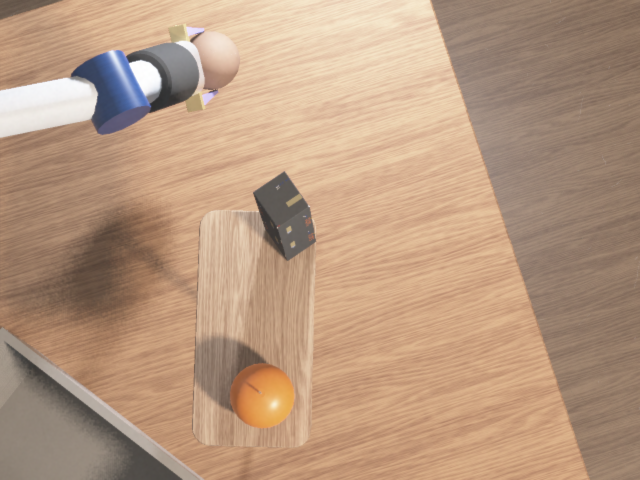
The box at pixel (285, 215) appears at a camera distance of 6.2 feet.
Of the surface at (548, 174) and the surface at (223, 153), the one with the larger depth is the surface at (548, 174).
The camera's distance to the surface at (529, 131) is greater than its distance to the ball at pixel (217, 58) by 3.1 feet.
